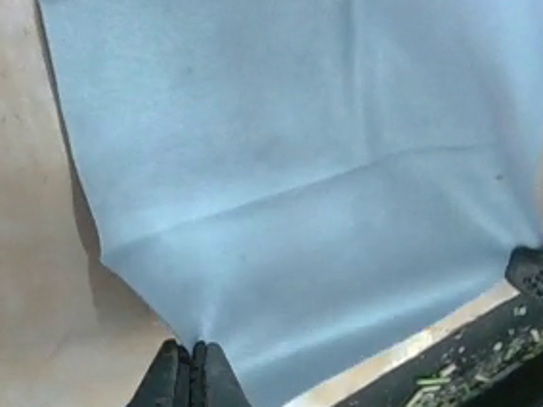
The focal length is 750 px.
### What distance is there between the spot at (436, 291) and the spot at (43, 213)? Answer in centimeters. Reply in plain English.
The segment joining the spot at (436, 291) and the spot at (43, 213) has a length of 10 cm.

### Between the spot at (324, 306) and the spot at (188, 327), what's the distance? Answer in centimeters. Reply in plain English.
distance from the spot at (324, 306) to the spot at (188, 327) is roughly 4 cm

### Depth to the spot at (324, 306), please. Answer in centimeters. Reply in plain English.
In camera coordinates, the spot at (324, 306) has a depth of 17 cm.

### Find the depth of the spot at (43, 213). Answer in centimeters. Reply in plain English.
In this image, the depth of the spot at (43, 213) is roughly 14 cm.

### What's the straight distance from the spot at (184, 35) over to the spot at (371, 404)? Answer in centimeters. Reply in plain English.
The estimated distance from the spot at (371, 404) to the spot at (184, 35) is 13 cm.

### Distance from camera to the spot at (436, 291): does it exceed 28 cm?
No

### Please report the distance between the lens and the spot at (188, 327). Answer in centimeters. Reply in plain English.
Relative to the camera, the spot at (188, 327) sits at a depth of 15 cm.

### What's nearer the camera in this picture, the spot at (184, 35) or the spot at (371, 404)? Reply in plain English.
Of the spot at (184, 35) and the spot at (371, 404), nearest the camera position is the spot at (184, 35).

